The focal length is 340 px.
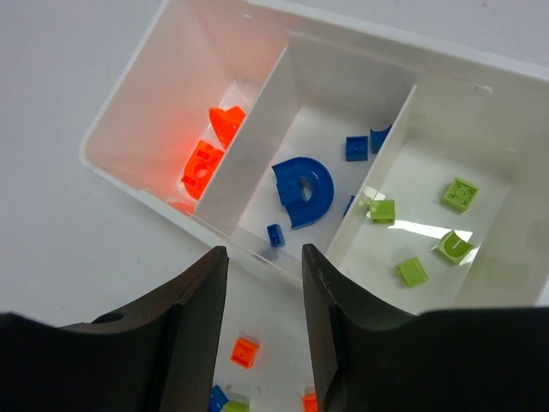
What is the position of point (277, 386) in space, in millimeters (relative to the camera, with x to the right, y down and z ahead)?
(1, 127, 241)

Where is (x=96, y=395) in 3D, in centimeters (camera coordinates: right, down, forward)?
(-2.6, 2.7, 4.8)

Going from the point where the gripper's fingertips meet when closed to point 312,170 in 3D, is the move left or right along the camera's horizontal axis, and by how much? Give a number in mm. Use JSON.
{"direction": "right", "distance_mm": 31}

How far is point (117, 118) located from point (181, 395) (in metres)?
0.206

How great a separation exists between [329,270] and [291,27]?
16.0cm

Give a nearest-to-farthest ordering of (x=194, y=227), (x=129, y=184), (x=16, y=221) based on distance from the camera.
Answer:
1. (x=194, y=227)
2. (x=129, y=184)
3. (x=16, y=221)

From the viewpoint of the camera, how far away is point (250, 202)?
27.2cm

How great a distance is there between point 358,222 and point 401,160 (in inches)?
2.29

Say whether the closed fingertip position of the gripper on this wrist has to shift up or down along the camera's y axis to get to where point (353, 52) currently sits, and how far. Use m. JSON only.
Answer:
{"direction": "up", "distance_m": 0.109}

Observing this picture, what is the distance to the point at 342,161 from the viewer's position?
0.256 metres

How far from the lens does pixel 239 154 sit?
22.7 centimetres

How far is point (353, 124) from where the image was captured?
0.259 meters

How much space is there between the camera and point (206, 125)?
11.89 inches

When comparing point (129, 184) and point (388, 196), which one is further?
point (388, 196)

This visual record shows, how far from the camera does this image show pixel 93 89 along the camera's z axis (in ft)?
1.185

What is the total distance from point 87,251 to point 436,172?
0.308 m

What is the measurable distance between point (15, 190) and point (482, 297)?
44.0 centimetres

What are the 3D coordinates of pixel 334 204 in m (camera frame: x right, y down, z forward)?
(0.043, -0.003, 0.250)

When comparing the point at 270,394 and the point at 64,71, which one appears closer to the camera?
the point at 270,394

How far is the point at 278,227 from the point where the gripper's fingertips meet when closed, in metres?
0.104

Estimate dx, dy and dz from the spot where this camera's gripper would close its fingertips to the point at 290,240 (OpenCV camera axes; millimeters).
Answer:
(16, 5, 107)

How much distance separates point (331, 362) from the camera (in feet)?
0.229

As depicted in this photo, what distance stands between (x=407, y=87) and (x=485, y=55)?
47mm

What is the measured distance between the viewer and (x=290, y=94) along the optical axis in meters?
0.250

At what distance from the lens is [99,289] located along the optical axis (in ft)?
0.996

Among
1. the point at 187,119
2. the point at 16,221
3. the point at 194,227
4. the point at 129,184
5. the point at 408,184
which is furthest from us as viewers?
the point at 16,221
